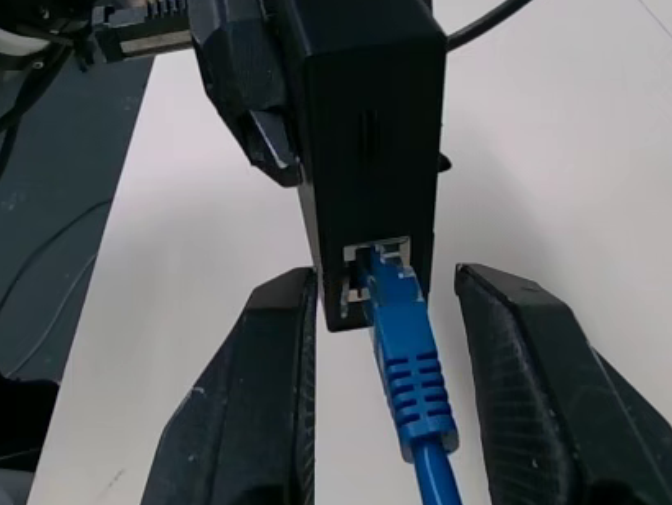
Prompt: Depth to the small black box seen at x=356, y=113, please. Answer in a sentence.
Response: The estimated depth of the small black box seen at x=356, y=113 from the camera is 9.9 cm.

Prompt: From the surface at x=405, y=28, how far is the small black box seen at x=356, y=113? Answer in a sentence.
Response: The 3D distance between the surface at x=405, y=28 and the small black box seen at x=356, y=113 comes to 1.4 cm.

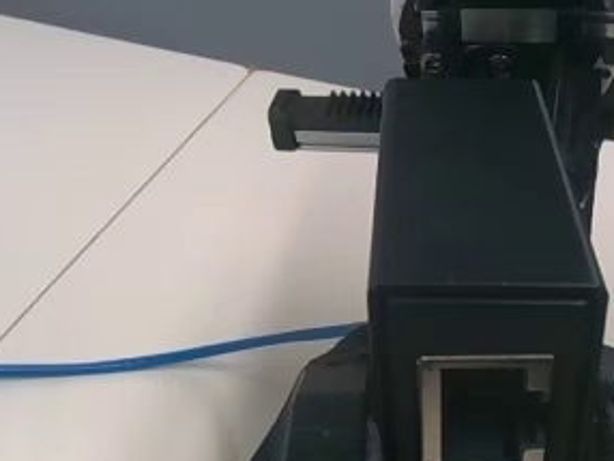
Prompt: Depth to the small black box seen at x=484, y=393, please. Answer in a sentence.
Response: The estimated depth of the small black box seen at x=484, y=393 from the camera is 7.2 cm.

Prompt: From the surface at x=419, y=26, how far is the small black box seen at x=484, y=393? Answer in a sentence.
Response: The 3D distance between the surface at x=419, y=26 and the small black box seen at x=484, y=393 comes to 10.2 cm.

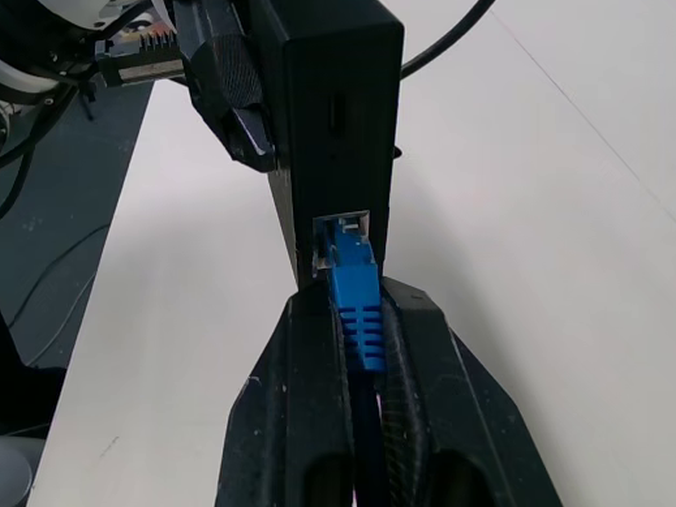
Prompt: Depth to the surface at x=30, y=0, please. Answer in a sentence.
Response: The estimated depth of the surface at x=30, y=0 from the camera is 19.2 cm.

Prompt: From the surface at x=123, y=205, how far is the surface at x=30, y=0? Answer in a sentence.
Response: The 3D distance between the surface at x=123, y=205 and the surface at x=30, y=0 comes to 23.6 cm.

